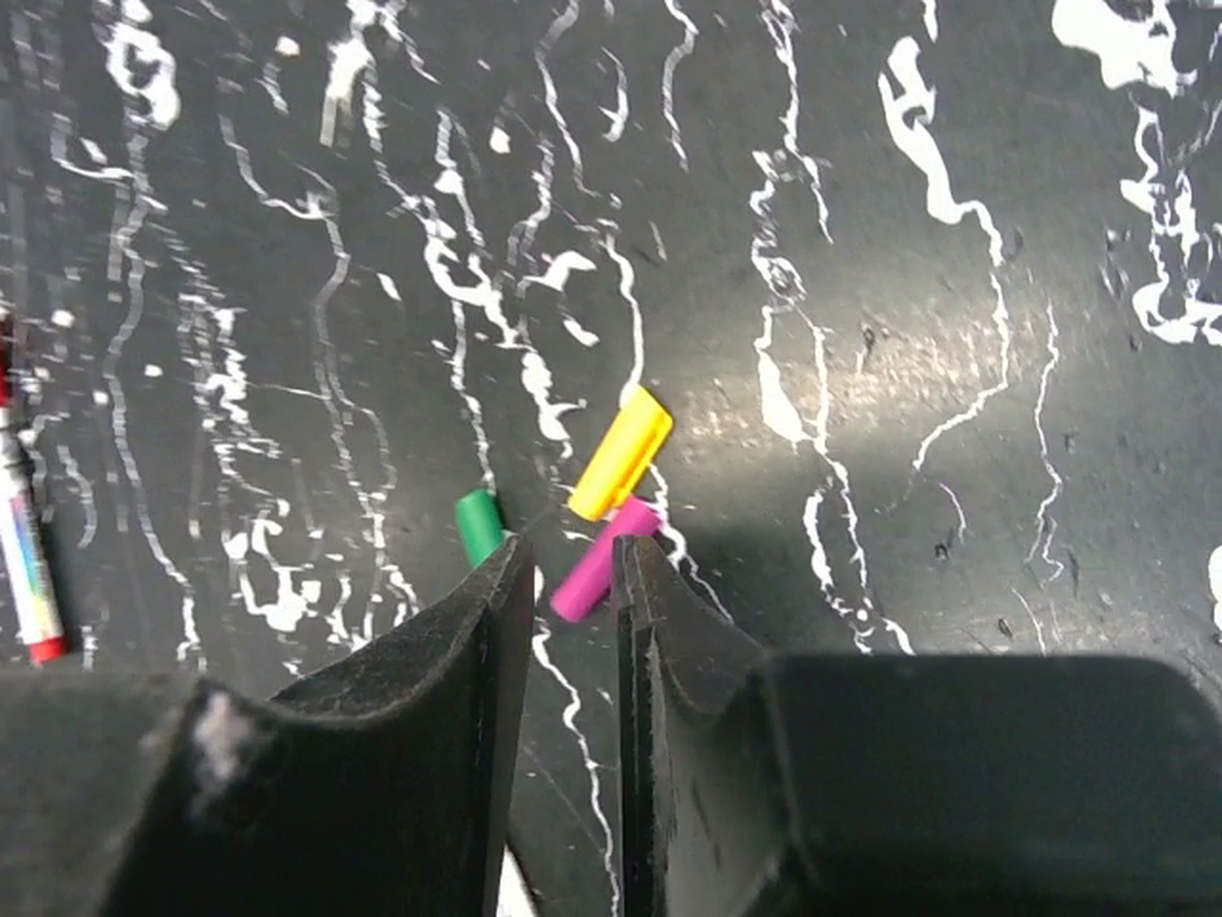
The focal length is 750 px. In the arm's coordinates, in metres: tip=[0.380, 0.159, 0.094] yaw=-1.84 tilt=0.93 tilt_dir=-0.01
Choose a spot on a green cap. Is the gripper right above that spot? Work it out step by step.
Green cap: pixel (478, 516)
Spot straight below the gripper: (662, 522)
Gap right in the image ~ -0.055 m
Gap up in the image ~ 0.001 m
Image right, in the arm's axes = (cos(yaw), sin(yaw)) = (cos(-1.84), sin(-1.84)) = (-0.266, -0.964)
Image up, in the arm's axes = (-sin(yaw), cos(yaw)) = (0.964, -0.266)
Move = gap right * image right + gap up * image up = -0.055 * (-0.266, -0.964) + 0.001 * (0.964, -0.266) = (0.016, 0.053) m
New position = tip + move = (0.380, 0.159) + (0.016, 0.053) = (0.396, 0.212) m
Length of the move = sqrt(0.016**2 + 0.053**2) = 0.055 m
Lined up (within 0.02 m)? 0.055 >= 0.02, so no
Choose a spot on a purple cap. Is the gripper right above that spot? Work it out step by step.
Purple cap: pixel (587, 583)
Spot straight below the gripper: (662, 522)
Gap right in the image ~ -0.020 m
Gap up in the image ~ -0.017 m
Image right, in the arm's axes = (cos(yaw), sin(yaw)) = (cos(-1.84), sin(-1.84)) = (-0.266, -0.964)
Image up, in the arm's axes = (-sin(yaw), cos(yaw)) = (0.964, -0.266)
Move = gap right * image right + gap up * image up = -0.020 * (-0.266, -0.964) + (-0.017) * (0.964, -0.266) = (-0.011, 0.024) m
New position = tip + move = (0.380, 0.159) + (-0.011, 0.024) = (0.369, 0.183) m
Length of the move = sqrt((-0.011)**2 + 0.024**2) = 0.026 m
Lined up (within 0.02 m)? 0.026 >= 0.02, so no
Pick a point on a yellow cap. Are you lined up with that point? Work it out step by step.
Yellow cap: pixel (642, 425)
Spot straight below the gripper: (662, 522)
Gap right in the image ~ -0.004 m
Gap up in the image ~ 0.029 m
Image right, in the arm's axes = (cos(yaw), sin(yaw)) = (cos(-1.84), sin(-1.84)) = (-0.266, -0.964)
Image up, in the arm's axes = (-sin(yaw), cos(yaw)) = (0.964, -0.266)
Move = gap right * image right + gap up * image up = -0.004 * (-0.266, -0.964) + 0.029 * (0.964, -0.266) = (0.029, -0.004) m
New position = tip + move = (0.380, 0.159) + (0.029, -0.004) = (0.409, 0.155) m
Length of the move = sqrt(0.029**2 + (-0.004)**2) = 0.029 m
Lined up (within 0.02 m)? 0.029 >= 0.02, so no
